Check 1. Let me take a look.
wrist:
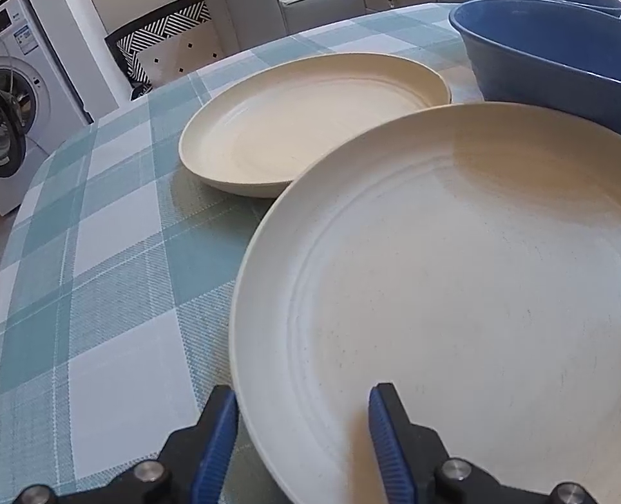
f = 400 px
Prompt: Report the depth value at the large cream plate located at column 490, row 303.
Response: 5.6 in

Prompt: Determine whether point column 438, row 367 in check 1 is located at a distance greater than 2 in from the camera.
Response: Yep

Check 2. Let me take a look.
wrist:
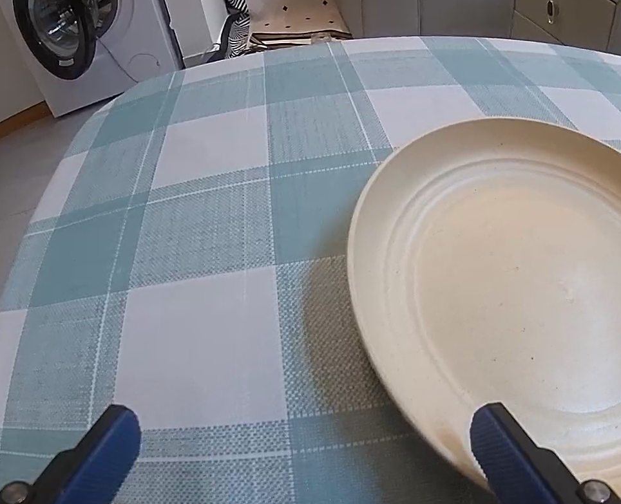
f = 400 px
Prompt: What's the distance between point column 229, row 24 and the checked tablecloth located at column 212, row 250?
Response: 68.1 in

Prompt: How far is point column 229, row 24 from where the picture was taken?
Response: 60.8 in

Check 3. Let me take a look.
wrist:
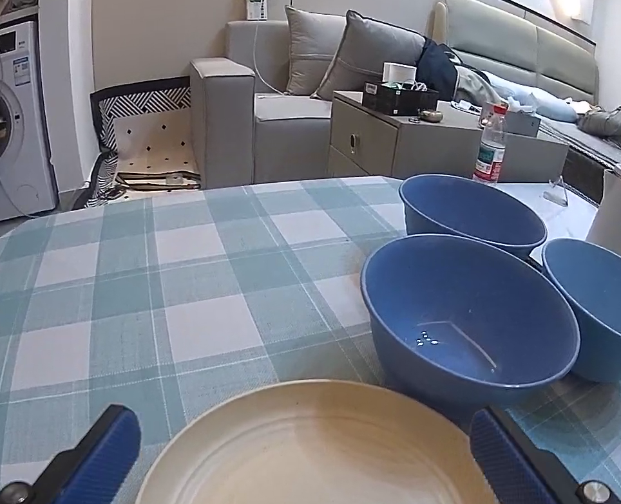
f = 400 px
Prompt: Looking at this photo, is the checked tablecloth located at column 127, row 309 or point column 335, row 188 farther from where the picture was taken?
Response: Point column 335, row 188

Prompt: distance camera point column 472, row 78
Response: 63.9 in

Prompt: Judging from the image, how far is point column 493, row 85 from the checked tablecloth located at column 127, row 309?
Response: 81.5 in

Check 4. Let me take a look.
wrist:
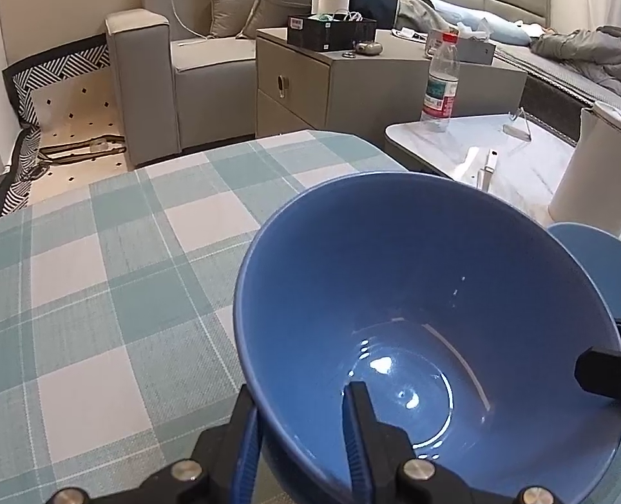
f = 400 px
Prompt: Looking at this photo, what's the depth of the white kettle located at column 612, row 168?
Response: 18.6 in

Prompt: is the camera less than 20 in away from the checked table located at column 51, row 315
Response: Yep

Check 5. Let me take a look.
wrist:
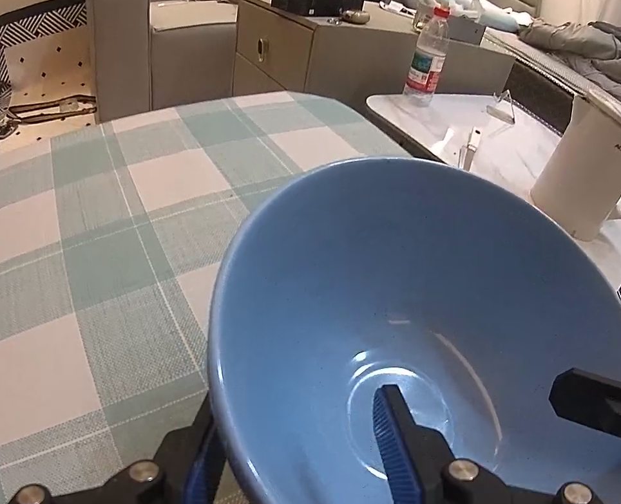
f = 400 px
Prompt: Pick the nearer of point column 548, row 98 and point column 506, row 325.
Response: Point column 506, row 325

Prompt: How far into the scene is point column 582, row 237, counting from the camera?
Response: 21.8 in

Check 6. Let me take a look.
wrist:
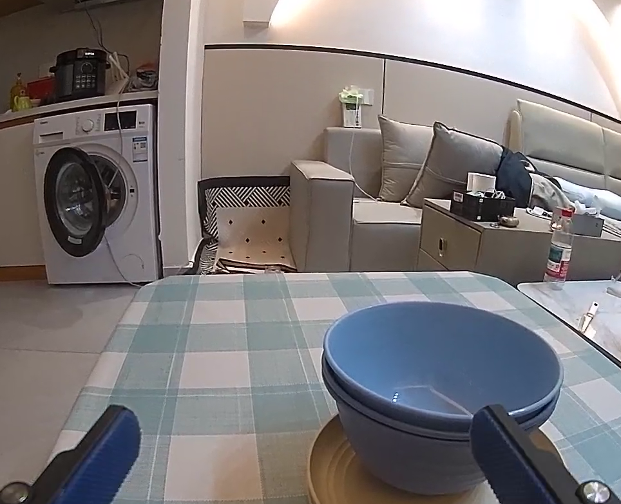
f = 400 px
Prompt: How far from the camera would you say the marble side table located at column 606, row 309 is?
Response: 33.1 in

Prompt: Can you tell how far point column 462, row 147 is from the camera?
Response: 68.7 in

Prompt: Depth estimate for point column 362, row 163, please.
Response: 84.5 in

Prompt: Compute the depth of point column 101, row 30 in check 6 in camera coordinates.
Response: 72.5 in

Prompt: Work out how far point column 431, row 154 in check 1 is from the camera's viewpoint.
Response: 7.3 in

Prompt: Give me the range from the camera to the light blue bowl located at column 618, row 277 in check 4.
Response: 10.4 in

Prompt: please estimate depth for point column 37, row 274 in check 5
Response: 9.4 in

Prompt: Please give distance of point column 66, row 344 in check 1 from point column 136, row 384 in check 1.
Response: 2.8 in

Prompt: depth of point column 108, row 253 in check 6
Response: 65.9 in

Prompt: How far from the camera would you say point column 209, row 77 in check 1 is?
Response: 18.1 in

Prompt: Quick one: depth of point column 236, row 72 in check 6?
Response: 81.1 in

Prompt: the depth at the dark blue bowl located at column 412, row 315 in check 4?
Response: 8.3 in

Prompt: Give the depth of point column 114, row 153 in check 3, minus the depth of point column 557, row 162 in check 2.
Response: 68.4 in

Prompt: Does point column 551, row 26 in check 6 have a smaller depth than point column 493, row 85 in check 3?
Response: Nope

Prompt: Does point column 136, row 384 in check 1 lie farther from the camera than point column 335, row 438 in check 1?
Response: Yep

